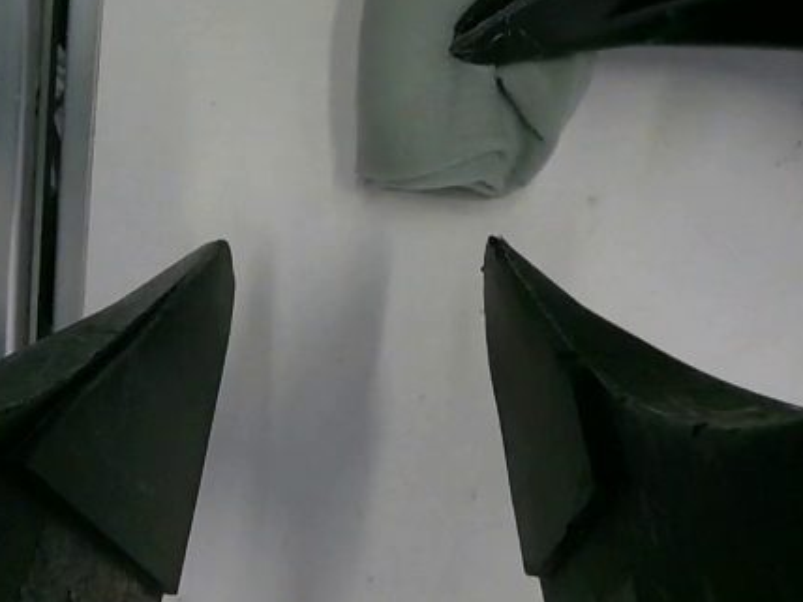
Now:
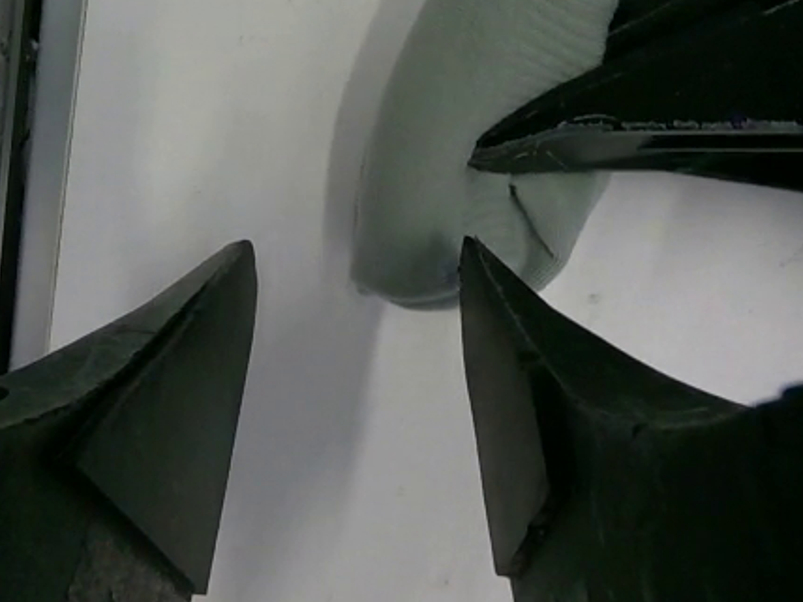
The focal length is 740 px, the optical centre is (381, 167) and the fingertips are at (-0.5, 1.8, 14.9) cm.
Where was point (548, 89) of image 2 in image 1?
out of view
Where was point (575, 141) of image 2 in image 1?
[543, 15]
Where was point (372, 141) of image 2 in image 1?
[363, 38]
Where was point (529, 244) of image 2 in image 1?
[521, 134]
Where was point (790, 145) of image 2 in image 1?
out of view
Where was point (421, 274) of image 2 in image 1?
[418, 163]
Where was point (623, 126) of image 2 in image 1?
out of view
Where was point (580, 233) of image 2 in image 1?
[569, 119]
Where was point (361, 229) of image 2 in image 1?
[360, 128]
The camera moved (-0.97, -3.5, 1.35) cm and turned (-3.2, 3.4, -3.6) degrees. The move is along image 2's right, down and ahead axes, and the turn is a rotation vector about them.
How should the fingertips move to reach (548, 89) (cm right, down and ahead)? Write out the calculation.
In image 1: out of view, so can't triangulate
Depth by eye ~ 14.8 cm
Right of the camera = (x - centre x) * depth / focal length = (548 - 381) * 14.8 / 740 = 3.3 cm
Down from the camera = (y - centre y) * depth / focal length = (89 - 167) * 14.8 / 740 = -1.6 cm
Offset = (right, down, depth) - fingertips = (3.3, -1.6, 14.8) - (-0.5, 1.8, 14.9) = (3.8, -3.4, -0.1) cm
Is that point where the fingertips would close? no
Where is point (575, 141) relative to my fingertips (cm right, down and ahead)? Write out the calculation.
In image 1: (543, 15)
Lens distortion: small
Corrected for the turn = (543, 15) rotated by (3.2, -3.4, 3.6) degrees = (510, -17)
Disparity in y = -17 - 141 = -158 px
Pixels from centre = -17 - 167 = -184 px
Depth = (focal length * move down - pixels from centre * move ahead) / disparity = (740 * (-3.5) - (-184) * 1.35) / (-158) = (-2590 - (-248.4)) / (-158) = -2341.6 / (-158) = 14.8 cm
Right of the camera = (x - centre x) * depth / focal length = (575 - 381) * 14.8 / 740 = 3.9 cm
Down from the camera = (y - centre y) * depth / focal length = (141 - 167) * 14.8 / 740 = -0.5 cm
Offset = (right, down, depth) - fingertips = (3.9, -0.5, 14.8) - (-0.5, 1.8, 14.9) = (4.4, -2.3, -0.1) cm
Is that point where the fingertips would close? no
